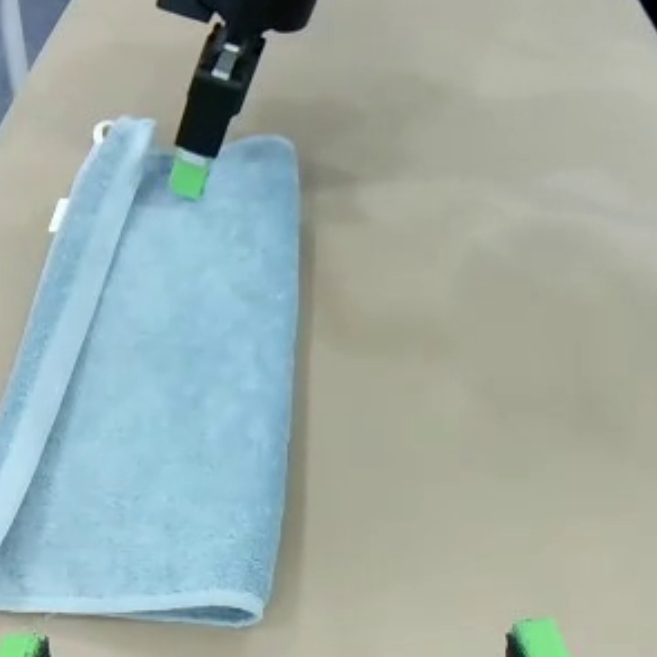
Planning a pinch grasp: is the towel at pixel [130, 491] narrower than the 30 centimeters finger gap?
yep
